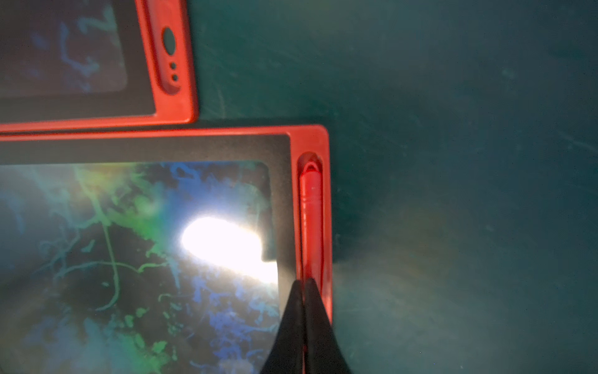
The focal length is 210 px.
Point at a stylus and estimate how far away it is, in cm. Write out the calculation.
Position in the image: (311, 220)
Edges: (310, 162), (313, 278)
Size in the image = sqrt((313 - 310)^2 + (278 - 162)^2) = 116 px
Actual size: about 4.5 cm
Distance = focal length * actual size / size in the image = 210 * 4.5 / 116 = 8.1 cm
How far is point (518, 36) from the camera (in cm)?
7.2
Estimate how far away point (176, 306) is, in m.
0.102
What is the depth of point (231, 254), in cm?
9.3
